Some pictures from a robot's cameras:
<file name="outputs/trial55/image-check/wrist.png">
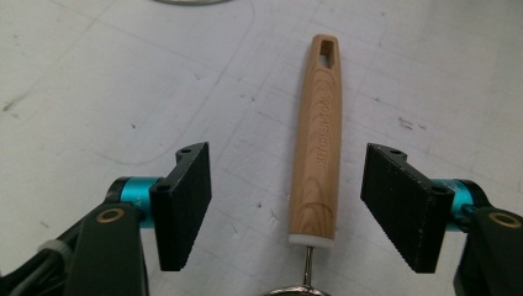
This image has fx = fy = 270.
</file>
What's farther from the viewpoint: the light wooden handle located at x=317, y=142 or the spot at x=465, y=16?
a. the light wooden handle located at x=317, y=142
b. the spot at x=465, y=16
b
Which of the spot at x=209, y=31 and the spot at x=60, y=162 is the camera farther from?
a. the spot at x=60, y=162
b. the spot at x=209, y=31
b
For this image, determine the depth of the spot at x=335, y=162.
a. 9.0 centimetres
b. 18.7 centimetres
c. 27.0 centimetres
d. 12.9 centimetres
d
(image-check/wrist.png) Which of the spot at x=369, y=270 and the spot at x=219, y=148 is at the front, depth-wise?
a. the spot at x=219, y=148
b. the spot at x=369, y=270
b
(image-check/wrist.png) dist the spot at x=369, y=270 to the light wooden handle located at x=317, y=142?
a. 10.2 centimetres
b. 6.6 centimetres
b
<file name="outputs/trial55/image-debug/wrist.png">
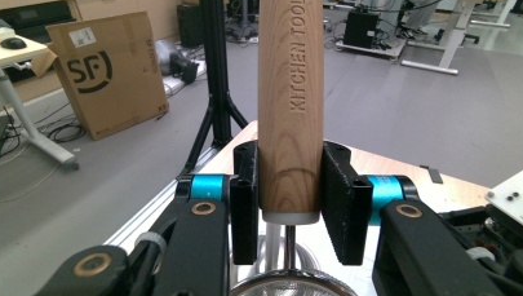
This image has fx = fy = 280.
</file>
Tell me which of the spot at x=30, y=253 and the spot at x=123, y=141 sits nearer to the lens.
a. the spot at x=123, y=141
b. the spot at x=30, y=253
b
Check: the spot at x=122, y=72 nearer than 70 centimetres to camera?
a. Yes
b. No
b
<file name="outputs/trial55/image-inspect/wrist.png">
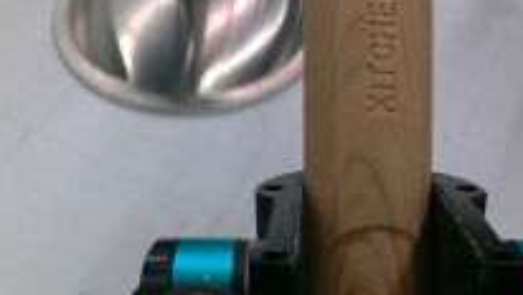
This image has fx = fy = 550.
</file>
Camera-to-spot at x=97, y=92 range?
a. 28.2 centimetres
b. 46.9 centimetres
a
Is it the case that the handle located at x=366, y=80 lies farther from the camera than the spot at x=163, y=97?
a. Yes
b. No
b
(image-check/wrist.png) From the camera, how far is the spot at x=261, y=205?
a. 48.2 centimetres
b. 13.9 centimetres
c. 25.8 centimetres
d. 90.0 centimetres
b
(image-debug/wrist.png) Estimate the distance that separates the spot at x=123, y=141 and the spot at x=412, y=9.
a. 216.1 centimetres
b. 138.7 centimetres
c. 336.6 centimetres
c
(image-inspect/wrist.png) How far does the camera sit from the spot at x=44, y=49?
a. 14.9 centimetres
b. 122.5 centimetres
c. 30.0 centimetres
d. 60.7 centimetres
c
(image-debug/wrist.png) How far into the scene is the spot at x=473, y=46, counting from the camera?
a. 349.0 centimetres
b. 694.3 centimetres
a
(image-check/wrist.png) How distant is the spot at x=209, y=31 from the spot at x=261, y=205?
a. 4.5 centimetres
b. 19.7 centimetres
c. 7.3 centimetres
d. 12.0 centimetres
d
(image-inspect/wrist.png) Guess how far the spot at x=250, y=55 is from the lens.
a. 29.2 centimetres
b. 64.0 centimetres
a
